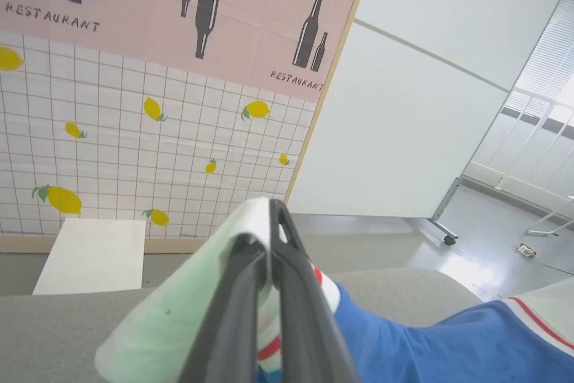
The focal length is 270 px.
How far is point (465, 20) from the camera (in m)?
1.027
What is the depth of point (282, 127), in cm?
84.7
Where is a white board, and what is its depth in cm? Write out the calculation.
Position in the image: (410, 111)
Endpoints: (371, 214), (430, 57)
Span in the image = √((430 - 371)² + (214 - 57)²) = 168 px
Actual span ≈ 78.0 cm
Distance from the camera = focal length · actual span / span in the image = 270 · 78.0 / 168 = 125.4 cm
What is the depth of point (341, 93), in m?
1.039
